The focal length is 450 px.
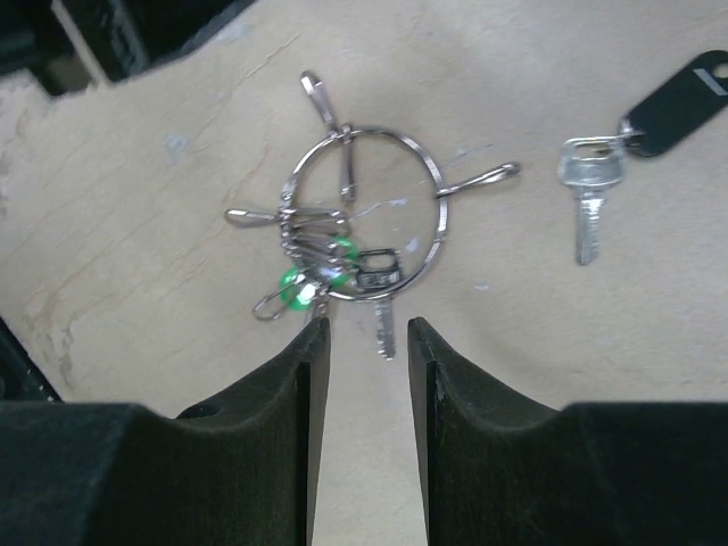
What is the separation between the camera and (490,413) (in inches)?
2.84

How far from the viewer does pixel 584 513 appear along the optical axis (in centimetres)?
3.3

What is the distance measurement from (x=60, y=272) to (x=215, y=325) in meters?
0.125

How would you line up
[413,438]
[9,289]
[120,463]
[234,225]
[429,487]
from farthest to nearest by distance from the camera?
[9,289] → [234,225] → [413,438] → [429,487] → [120,463]

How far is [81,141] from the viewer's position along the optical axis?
278mm

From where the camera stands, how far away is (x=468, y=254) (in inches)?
8.02

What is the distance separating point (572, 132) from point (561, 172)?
0.017m

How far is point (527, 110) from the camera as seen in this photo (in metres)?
0.194

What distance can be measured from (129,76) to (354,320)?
145 mm

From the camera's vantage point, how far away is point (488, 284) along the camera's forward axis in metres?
0.201

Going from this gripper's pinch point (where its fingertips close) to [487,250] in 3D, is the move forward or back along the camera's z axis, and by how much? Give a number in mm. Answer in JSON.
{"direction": "forward", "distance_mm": 51}

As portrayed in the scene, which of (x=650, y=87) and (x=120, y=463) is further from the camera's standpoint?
(x=650, y=87)

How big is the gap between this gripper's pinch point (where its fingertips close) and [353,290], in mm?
73

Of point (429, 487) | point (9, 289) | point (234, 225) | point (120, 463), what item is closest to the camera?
point (120, 463)

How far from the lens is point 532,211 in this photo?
0.194 m

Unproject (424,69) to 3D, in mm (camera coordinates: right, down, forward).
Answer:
(25, -98, 208)

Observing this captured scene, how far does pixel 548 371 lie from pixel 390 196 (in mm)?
107

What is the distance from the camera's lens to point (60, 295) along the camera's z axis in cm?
28.9

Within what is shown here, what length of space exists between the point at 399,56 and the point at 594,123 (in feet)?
0.306

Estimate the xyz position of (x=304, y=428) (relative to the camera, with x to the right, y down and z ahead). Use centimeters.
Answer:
(-1.3, 3.0, 8.9)

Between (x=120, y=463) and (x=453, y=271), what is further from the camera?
(x=453, y=271)

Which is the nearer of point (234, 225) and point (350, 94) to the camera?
point (350, 94)

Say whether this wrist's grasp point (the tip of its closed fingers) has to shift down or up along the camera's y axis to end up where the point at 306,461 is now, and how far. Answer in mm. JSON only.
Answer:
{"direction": "down", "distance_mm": 22}

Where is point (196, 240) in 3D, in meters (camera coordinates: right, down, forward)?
(-0.099, -0.022, 0.252)

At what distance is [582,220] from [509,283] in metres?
0.041

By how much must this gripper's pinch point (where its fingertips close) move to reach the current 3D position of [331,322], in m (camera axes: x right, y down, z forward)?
(-0.019, 0.006, 0.077)

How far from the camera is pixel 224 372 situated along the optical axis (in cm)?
24.8
